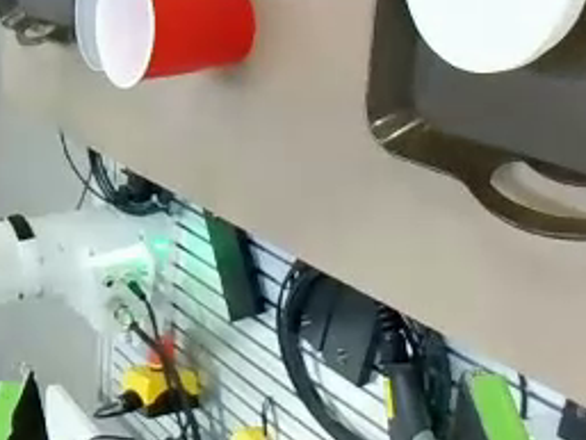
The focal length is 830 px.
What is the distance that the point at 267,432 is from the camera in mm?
987

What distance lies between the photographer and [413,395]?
28.56 inches

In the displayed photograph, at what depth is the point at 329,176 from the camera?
620mm

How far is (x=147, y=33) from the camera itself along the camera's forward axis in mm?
603

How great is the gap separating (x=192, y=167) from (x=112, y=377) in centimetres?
58.4

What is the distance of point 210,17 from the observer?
63.7 cm

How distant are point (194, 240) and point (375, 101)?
22.35 inches

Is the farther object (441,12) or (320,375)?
(320,375)

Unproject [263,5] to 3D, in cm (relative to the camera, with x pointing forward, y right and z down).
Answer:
(65.9, -2.3, -17.4)

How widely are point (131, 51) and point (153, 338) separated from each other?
0.572 m

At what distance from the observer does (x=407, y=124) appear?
534 millimetres

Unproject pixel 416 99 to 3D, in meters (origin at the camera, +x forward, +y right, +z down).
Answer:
(0.532, 0.081, -0.078)

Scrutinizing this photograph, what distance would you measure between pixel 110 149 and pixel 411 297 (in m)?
0.471

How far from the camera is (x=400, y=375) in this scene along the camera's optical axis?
728 mm

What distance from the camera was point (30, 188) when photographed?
4092mm

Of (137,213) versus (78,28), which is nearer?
(78,28)

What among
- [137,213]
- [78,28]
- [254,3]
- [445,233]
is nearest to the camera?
[445,233]

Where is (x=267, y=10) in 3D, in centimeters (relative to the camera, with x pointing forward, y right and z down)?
(65.2, -1.9, -16.9)

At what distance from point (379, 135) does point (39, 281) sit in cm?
68.8

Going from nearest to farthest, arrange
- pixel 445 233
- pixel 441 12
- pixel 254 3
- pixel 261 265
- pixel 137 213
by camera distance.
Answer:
pixel 441 12 → pixel 445 233 → pixel 254 3 → pixel 261 265 → pixel 137 213

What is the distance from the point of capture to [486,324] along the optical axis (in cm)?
51.3

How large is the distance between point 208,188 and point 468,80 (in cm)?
32.6

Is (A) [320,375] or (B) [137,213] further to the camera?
(B) [137,213]
